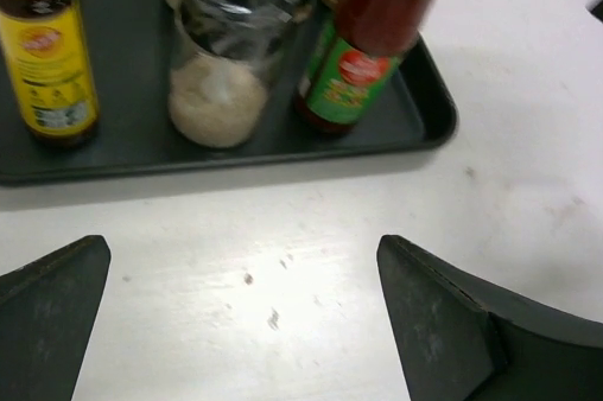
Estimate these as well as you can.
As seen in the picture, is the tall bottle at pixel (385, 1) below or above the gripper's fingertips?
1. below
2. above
2. above
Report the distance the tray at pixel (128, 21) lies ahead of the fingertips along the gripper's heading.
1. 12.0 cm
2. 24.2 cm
2. 24.2 cm
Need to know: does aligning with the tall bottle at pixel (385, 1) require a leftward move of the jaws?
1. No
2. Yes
1. No
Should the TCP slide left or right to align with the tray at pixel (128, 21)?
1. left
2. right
1. left
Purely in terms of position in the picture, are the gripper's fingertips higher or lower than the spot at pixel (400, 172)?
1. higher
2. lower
2. lower
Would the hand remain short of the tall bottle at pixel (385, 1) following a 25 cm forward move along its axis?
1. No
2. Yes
1. No
